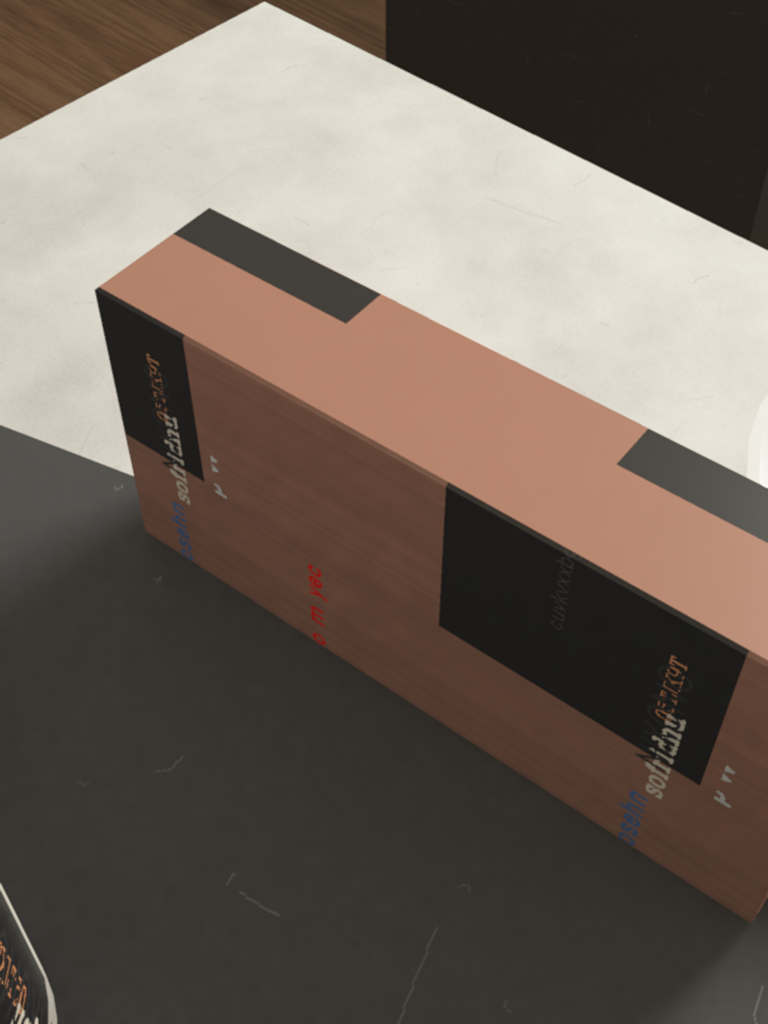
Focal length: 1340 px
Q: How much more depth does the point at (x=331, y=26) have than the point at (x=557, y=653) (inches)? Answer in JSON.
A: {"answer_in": 69.5}
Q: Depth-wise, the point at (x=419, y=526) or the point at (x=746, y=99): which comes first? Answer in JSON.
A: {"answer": "point at (x=419, y=526)"}
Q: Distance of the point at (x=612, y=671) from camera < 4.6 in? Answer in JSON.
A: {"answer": false}
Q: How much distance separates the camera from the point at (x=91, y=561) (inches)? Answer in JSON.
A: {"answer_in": 14.3}
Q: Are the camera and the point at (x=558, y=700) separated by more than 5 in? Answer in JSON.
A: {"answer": true}
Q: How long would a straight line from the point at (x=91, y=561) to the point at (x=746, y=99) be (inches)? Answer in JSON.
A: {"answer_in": 46.9}
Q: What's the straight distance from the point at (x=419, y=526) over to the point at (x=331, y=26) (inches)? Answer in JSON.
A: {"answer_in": 75.4}
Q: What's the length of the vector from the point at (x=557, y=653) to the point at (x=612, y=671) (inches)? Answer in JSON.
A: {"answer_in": 0.5}
